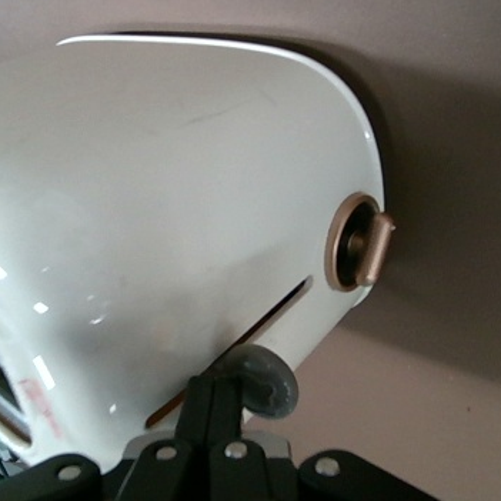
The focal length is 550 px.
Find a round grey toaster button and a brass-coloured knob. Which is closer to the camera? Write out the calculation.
Round grey toaster button: at (266, 381), depth ≈ 15.5 cm
Brass-coloured knob: at (361, 244), depth ≈ 21.4 cm
Compare the depths: 15.5 < 21.4
Closer to the camera: round grey toaster button
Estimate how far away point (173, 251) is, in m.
0.15
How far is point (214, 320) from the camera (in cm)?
16.0
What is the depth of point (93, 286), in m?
0.14
